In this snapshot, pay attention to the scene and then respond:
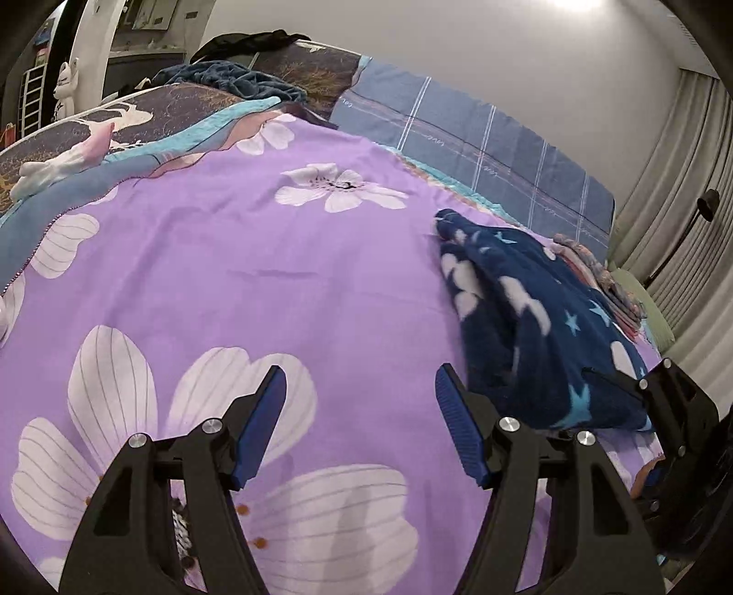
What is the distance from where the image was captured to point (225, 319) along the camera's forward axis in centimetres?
18.5

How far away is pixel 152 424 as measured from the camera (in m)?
0.114

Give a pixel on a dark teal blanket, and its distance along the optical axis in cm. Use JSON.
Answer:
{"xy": [229, 78], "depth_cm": 66.5}

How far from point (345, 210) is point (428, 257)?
131 millimetres

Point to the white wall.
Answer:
(504, 45)

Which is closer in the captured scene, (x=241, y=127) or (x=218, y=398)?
(x=218, y=398)

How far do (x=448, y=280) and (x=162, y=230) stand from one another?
0.969 feet

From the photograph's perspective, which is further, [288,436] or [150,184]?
[150,184]

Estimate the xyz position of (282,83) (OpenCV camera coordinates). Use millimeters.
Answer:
(-307, -814, 807)

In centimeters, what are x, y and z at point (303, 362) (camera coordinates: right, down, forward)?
(-4.0, 4.2, 18.3)

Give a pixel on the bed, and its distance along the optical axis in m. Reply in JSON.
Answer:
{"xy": [284, 283], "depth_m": 0.231}

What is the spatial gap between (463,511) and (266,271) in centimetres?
23.6

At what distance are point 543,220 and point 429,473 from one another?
125.1 centimetres

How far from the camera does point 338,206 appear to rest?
0.379 meters

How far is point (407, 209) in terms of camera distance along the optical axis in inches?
16.94

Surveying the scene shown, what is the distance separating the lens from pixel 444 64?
0.924 metres

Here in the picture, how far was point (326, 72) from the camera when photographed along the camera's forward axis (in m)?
0.893

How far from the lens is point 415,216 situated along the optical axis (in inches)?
16.61

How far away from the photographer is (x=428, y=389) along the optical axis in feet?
0.643

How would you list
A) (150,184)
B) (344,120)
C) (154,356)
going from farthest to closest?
1. (344,120)
2. (150,184)
3. (154,356)

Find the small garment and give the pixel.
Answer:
(527,329)

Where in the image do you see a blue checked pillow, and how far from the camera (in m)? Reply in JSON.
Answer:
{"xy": [481, 142], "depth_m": 0.954}
